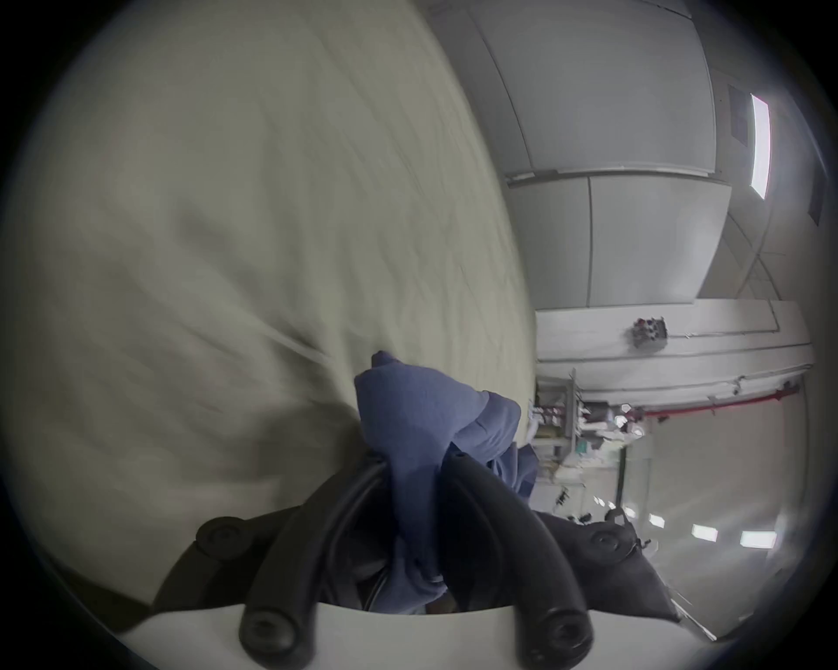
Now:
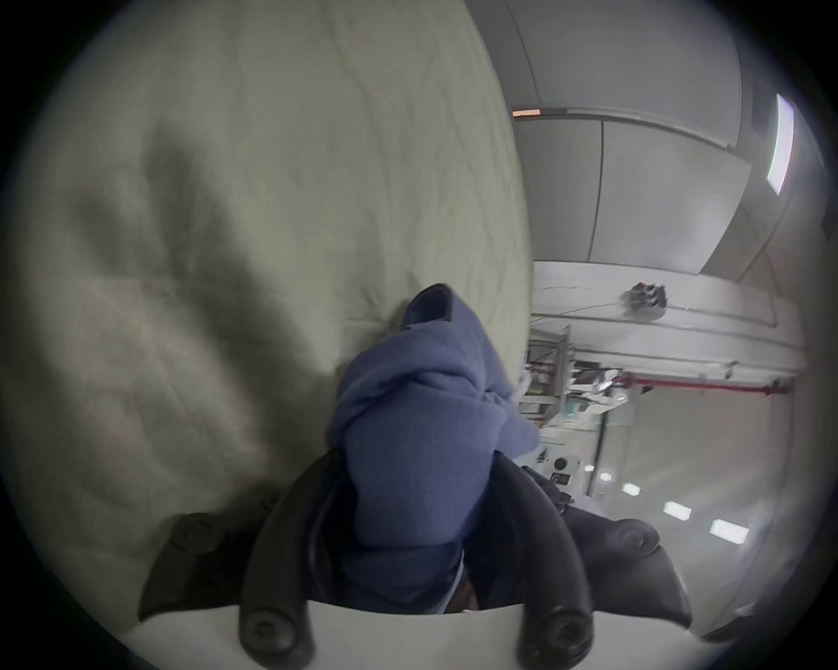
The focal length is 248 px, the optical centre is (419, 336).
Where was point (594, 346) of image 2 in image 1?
[601, 385]
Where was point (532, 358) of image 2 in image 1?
[542, 403]
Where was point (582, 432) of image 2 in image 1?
[602, 470]
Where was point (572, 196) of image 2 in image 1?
[567, 250]
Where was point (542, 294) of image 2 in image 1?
[548, 341]
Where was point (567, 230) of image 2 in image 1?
[565, 281]
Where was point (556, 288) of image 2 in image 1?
[561, 334]
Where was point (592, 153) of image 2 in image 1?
[581, 209]
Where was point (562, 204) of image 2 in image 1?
[558, 259]
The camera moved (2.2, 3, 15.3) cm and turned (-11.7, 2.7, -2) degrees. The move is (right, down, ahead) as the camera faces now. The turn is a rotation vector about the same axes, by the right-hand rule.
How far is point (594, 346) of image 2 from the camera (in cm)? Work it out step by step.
Match in image 1: (601, 385)
Lens distortion: too large to triangulate
Depth ≈ 210.2 cm
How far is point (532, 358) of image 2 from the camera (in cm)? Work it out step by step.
Match in image 1: (542, 403)
Lens distortion: too large to triangulate
Depth ≈ 247.1 cm
